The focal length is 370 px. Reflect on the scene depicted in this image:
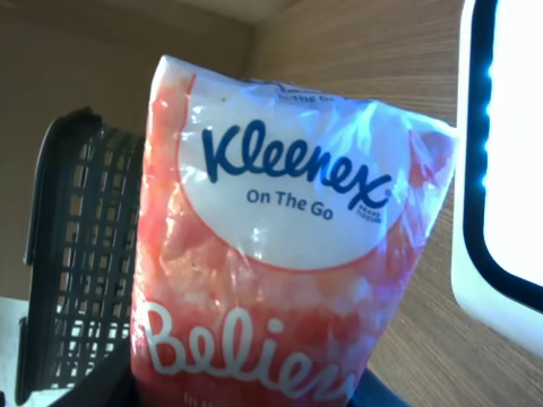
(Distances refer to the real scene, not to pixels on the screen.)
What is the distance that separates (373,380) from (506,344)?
130 millimetres

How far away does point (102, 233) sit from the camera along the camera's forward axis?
0.446m

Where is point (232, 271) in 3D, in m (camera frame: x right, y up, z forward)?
(-0.007, -0.011, 0.061)

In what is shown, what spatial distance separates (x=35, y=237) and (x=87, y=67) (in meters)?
0.439

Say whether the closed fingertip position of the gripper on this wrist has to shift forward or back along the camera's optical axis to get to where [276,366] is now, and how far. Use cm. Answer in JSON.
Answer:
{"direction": "back", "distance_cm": 3.1}

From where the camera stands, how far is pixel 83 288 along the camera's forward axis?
1.504 feet

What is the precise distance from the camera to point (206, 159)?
59 millimetres

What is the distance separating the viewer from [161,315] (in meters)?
0.062

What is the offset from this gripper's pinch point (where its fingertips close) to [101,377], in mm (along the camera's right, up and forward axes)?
(-19, 4, -34)

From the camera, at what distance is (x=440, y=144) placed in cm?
6.4

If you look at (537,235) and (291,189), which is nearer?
(291,189)

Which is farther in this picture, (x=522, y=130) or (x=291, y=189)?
(x=522, y=130)

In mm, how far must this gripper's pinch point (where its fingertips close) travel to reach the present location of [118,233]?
405

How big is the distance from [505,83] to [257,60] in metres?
0.630

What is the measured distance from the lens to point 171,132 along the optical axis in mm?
60

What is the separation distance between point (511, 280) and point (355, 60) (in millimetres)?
273

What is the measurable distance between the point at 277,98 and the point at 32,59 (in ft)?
2.687

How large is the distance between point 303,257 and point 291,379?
22 millimetres

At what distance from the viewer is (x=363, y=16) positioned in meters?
0.328

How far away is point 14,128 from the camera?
0.714m

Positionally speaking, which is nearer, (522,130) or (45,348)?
(522,130)

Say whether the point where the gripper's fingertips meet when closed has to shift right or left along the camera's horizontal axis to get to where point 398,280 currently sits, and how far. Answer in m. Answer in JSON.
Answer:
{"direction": "right", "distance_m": 0.032}

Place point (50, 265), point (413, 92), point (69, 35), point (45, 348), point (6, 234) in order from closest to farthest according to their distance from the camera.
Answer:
point (413, 92), point (50, 265), point (45, 348), point (69, 35), point (6, 234)

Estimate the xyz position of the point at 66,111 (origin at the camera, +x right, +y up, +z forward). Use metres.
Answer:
(-0.429, 0.193, 0.723)

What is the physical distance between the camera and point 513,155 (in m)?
0.093

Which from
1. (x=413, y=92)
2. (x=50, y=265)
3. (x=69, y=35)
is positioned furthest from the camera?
(x=69, y=35)

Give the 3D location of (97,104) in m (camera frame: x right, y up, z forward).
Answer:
(-0.364, 0.207, 0.731)
